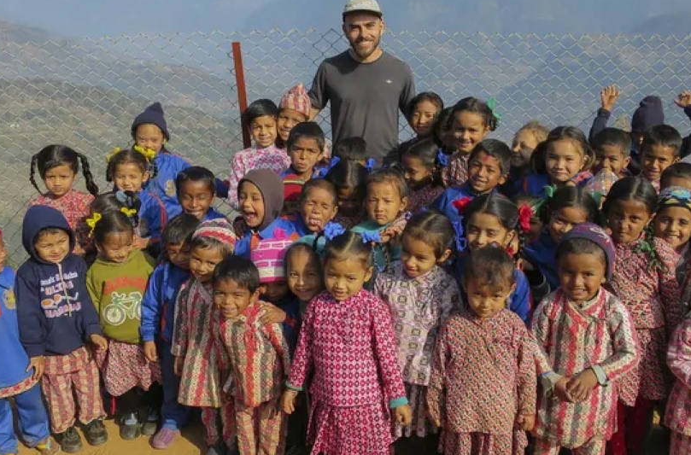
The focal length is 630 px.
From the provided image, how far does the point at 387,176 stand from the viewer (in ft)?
9.94

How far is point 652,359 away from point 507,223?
958mm

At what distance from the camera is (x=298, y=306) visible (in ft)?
10.2

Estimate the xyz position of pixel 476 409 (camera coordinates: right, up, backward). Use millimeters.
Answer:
(552, -767, -2600)

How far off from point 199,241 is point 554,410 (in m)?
1.81

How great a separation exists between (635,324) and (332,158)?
2104mm

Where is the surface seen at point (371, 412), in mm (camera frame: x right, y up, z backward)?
(118, -814, -2742)

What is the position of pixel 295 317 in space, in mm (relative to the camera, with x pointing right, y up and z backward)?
(-242, -437, -3079)

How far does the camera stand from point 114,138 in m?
30.2

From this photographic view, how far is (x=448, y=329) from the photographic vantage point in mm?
2623

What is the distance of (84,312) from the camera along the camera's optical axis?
11.3 ft

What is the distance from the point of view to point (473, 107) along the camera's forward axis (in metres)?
3.50

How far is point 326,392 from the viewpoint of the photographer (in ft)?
8.99

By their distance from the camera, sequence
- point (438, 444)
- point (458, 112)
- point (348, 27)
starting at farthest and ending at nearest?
point (348, 27), point (458, 112), point (438, 444)

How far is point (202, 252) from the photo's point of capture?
3.04 m

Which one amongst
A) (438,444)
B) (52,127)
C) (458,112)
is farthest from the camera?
(52,127)

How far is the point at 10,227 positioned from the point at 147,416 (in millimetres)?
27698

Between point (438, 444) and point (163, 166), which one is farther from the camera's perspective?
point (163, 166)

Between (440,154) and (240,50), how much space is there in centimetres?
187

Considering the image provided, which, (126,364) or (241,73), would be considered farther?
(241,73)

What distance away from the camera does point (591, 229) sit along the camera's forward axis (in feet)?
8.39

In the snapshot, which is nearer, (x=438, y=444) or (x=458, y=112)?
(x=438, y=444)

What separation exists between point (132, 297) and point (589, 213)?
2.38m
